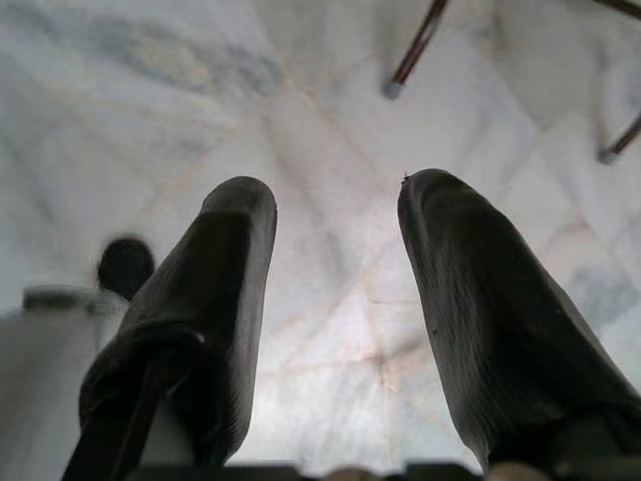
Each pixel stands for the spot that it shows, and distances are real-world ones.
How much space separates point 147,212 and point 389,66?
1.420 feet

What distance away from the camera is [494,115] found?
2.552 ft

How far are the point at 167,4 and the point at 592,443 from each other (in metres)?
0.69

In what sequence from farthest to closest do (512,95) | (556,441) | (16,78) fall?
(512,95)
(16,78)
(556,441)

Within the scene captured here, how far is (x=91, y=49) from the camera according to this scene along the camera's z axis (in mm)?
573

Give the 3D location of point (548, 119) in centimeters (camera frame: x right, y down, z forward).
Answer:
(43.2, -22.9, 80.5)

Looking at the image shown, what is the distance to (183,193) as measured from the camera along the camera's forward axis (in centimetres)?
60.1

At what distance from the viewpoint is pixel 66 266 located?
566mm

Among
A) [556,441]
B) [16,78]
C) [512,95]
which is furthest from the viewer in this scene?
[512,95]

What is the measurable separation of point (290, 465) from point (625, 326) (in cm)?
101.3

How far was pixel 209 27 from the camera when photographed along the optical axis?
23.99 inches

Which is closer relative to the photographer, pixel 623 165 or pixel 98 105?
pixel 98 105

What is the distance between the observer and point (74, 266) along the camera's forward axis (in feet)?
1.86

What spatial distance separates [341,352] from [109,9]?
23.20 inches

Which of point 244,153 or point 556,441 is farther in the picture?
point 244,153

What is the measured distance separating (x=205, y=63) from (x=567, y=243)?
710 millimetres

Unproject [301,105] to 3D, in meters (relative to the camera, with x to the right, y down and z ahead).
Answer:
(-0.029, -0.203, 0.643)

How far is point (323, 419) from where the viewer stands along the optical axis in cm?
67.0

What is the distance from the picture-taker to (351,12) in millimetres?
664

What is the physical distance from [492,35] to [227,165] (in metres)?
0.55

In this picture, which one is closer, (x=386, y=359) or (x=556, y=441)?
(x=556, y=441)

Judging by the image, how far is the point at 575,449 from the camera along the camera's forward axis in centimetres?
6.4

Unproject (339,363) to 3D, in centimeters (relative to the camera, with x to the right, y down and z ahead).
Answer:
(3.0, 19.0, 67.3)
